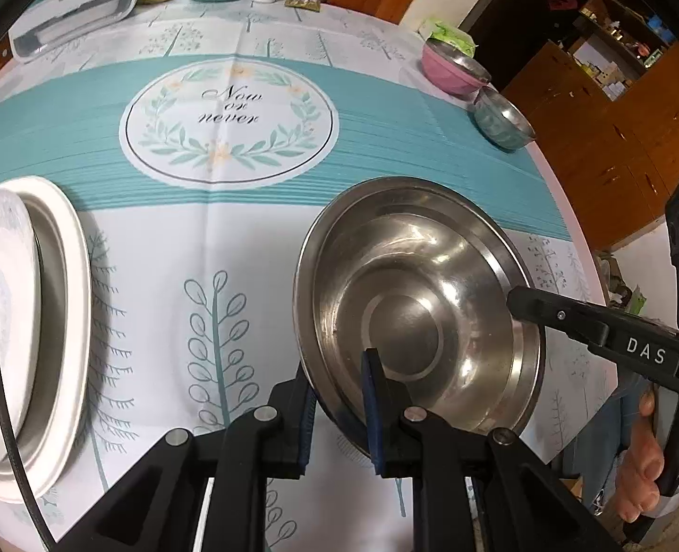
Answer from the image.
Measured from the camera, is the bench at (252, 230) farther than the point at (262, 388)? Yes
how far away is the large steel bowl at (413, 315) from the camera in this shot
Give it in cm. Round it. 17 centimetres
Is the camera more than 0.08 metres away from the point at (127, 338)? Yes
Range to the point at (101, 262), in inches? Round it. 5 inches
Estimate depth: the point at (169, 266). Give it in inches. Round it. 6 inches
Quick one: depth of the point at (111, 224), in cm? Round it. 14 centimetres
